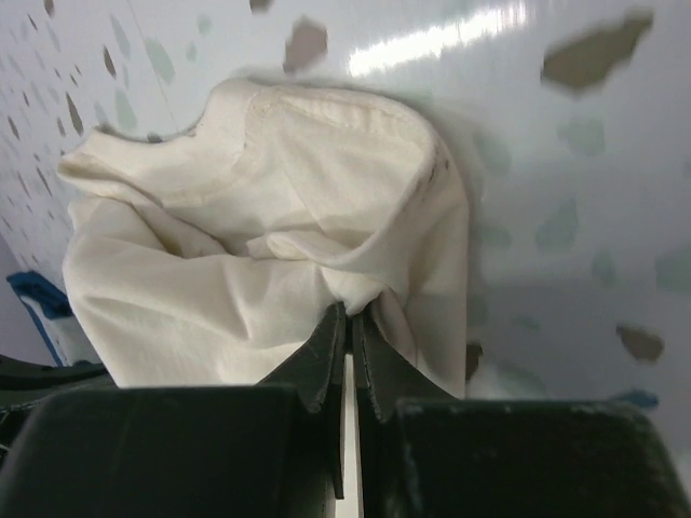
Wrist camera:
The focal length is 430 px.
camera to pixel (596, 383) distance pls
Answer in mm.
112
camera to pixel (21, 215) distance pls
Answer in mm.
458
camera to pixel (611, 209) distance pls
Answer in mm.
91
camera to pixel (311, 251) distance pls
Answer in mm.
137
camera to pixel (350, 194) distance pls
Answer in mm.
134
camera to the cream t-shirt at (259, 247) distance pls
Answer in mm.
167
